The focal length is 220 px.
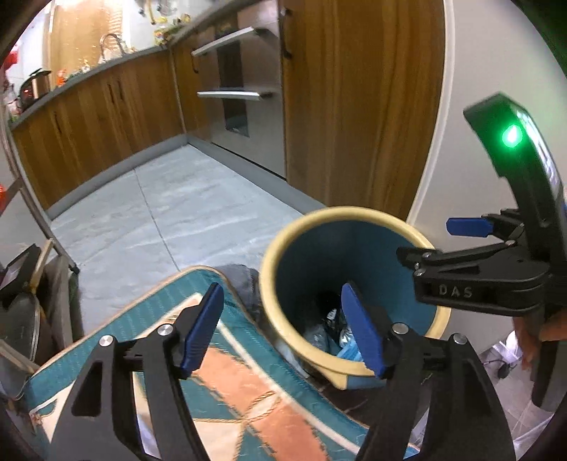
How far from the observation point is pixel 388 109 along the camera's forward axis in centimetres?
33.1

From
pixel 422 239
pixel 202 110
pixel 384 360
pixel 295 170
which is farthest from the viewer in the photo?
pixel 202 110

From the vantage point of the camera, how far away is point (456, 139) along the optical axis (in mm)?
187

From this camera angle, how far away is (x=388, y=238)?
13.12 inches

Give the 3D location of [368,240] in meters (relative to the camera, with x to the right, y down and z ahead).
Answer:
(0.150, 0.014, 0.356)

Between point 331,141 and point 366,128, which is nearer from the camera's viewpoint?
point 366,128

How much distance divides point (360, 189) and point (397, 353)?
47.8 centimetres

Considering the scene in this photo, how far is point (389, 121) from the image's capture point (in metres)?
0.345

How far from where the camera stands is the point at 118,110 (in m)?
0.910

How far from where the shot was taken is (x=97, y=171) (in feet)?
3.322

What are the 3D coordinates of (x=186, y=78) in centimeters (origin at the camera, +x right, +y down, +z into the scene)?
(-53.6, -87.1, 91.4)

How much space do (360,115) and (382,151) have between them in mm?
90

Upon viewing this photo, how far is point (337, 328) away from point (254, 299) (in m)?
0.170

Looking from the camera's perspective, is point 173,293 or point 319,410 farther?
point 173,293

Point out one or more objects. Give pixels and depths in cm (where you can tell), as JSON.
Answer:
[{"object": "cupboards", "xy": [106, 106]}, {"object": "oven", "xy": [248, 89], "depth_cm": 60.8}, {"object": "mat", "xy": [248, 383], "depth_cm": 18.9}]

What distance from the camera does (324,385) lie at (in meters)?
0.361

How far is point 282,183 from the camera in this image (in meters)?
0.754

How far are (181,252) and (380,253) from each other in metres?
0.578
